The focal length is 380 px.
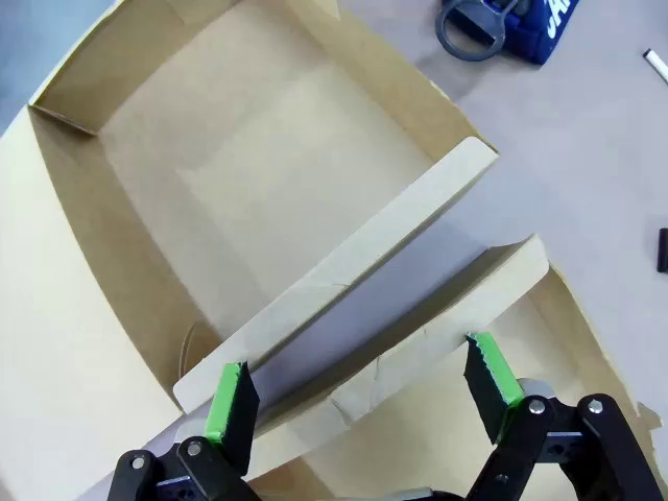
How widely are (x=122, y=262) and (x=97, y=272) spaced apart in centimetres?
3.0

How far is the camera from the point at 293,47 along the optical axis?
25.6cm

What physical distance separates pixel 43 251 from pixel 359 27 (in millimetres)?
212

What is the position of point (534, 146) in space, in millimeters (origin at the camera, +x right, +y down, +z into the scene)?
(140, -76, 231)

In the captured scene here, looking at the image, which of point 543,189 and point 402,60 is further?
point 543,189

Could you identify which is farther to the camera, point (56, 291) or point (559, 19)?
point (559, 19)

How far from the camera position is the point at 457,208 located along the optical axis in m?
0.235

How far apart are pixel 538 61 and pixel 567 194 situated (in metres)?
0.102

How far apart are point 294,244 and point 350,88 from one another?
0.117 metres

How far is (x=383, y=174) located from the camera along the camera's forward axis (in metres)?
0.243

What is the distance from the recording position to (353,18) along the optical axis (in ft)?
0.548

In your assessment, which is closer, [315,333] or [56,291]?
[56,291]

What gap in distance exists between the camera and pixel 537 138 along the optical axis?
23.1 centimetres

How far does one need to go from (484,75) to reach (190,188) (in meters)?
0.230

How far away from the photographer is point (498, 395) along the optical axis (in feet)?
0.323

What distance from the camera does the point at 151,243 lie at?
10.06 inches

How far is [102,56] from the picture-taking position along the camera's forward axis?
21.4 centimetres

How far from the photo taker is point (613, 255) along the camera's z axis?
0.218 meters

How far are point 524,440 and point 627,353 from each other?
22.1 cm

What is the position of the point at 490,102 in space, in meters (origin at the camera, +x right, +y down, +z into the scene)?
(0.110, -0.108, 0.236)

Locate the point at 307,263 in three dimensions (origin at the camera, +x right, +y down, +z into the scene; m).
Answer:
(-0.017, 0.005, 0.246)
